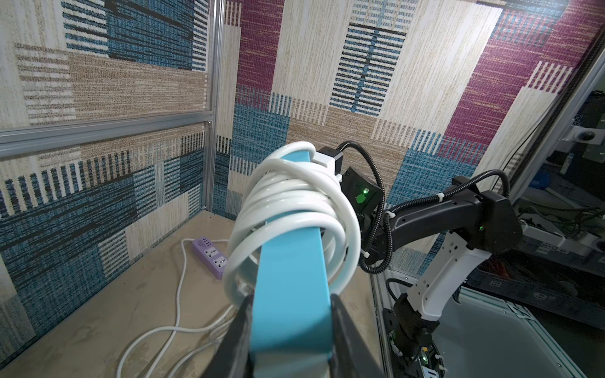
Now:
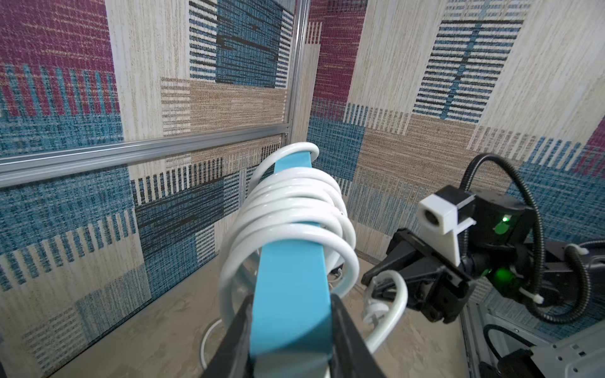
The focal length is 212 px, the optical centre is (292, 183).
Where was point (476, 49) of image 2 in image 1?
[376, 53]
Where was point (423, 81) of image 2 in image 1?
[336, 77]
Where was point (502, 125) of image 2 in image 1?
[394, 119]
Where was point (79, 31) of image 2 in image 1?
out of view
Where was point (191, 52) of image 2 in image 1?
[65, 14]
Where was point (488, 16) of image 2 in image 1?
[383, 25]
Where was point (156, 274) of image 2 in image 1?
[41, 304]
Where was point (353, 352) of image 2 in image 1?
on the gripper
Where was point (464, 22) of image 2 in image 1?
[366, 27]
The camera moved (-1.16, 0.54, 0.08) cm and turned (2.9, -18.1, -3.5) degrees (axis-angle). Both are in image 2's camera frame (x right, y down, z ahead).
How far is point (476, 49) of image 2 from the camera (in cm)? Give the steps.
Same point in image 1: (376, 53)
Lens distortion: small, but non-square pixels can throw off triangulation
Depth ≈ 52.8 cm
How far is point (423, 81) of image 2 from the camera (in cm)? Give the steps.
Same point in image 1: (336, 77)
Lens distortion: small, but non-square pixels can throw off triangulation
Depth ≈ 59.8 cm
